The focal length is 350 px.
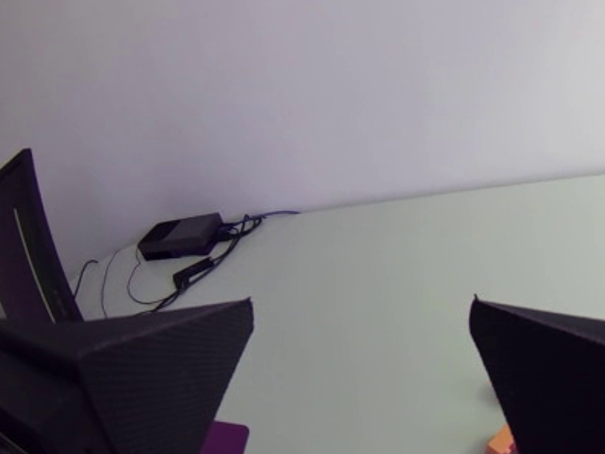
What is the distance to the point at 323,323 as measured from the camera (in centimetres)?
52.8

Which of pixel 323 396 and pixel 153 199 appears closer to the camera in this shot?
pixel 323 396

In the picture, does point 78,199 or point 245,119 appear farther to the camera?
point 78,199

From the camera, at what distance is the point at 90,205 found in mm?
1110

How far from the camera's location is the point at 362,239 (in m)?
0.69

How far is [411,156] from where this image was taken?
2.396 ft

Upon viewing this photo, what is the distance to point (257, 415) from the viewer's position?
414mm

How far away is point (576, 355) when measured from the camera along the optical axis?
47 millimetres

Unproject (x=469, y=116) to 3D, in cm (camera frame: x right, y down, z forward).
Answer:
(34.7, -23.4, 64.5)

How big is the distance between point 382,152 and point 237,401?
22.74 inches

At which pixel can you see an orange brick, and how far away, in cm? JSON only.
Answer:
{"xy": [500, 444], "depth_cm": 24.8}

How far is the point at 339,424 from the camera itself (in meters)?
0.37

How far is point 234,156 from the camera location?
2.784 feet

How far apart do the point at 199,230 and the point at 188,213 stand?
0.17 m

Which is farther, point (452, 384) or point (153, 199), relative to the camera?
point (153, 199)

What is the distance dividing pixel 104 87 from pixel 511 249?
1079 mm

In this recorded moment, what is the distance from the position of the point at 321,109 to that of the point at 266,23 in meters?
0.23

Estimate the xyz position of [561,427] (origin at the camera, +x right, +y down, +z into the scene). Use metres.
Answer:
(0.053, 0.044, 0.049)
